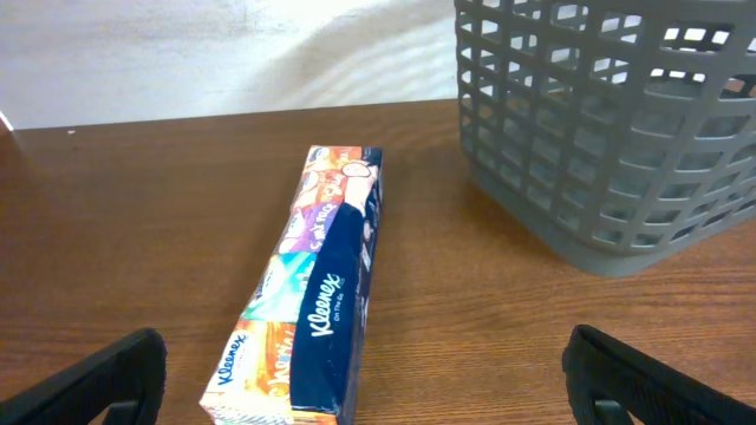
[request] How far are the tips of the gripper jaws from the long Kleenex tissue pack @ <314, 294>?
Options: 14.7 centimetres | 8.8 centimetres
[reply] 14.7 centimetres
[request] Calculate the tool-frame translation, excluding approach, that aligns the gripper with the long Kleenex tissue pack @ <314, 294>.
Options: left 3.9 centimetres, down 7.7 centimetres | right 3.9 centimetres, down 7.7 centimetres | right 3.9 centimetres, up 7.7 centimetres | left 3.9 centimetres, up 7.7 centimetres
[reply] left 3.9 centimetres, down 7.7 centimetres
